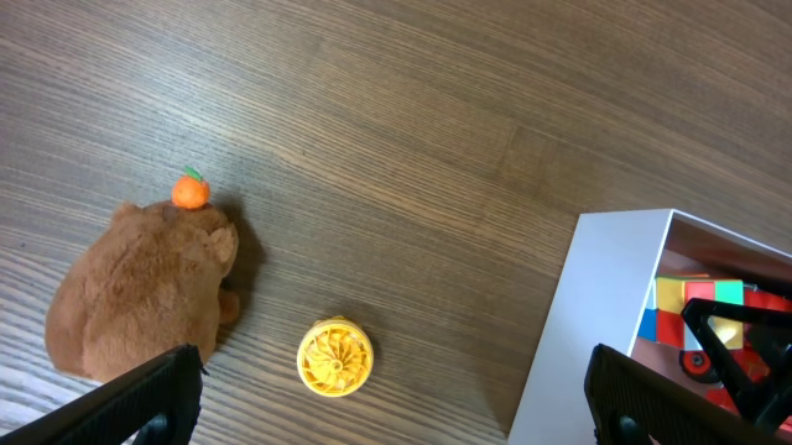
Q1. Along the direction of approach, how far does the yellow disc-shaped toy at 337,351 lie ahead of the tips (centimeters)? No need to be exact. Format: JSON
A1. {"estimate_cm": 13}

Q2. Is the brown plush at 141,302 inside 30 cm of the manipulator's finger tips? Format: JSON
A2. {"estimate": true}

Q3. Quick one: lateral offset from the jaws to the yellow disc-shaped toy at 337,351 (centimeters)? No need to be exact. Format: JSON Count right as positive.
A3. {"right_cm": -4}

